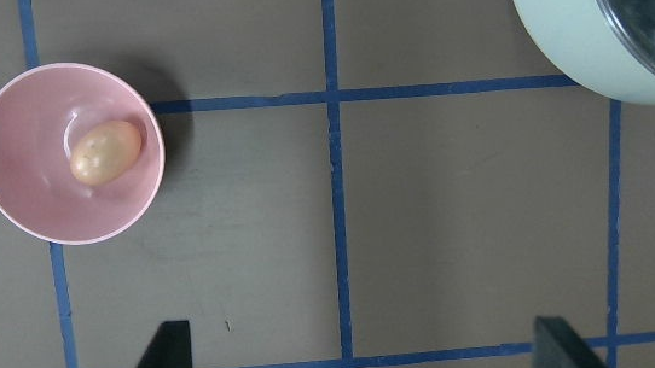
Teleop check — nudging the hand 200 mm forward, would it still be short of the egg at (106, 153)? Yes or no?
Yes.
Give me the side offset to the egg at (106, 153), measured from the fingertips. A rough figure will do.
18 cm left.
